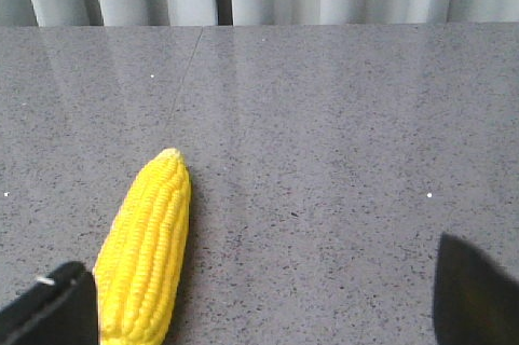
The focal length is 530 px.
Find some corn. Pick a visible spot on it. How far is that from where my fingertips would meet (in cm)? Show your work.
Where the fingertips would meet: at (272, 296), depth ≈ 11.7 cm
Corn: at (136, 271), depth ≈ 30.0 cm
Forward = object depth - fingertip depth = 30.0 - 11.7 = 18.3 cm
Right of the fingertips ≈ -7.2 cm
Down from the fingertips ≈ 3.6 cm
Distance = √(forward² + right² + down²) = √(18.3² + (-7.2)² + 3.6²) = 20.0 cm
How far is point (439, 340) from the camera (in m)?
0.117
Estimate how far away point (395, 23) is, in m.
0.693
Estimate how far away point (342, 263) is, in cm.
35.7
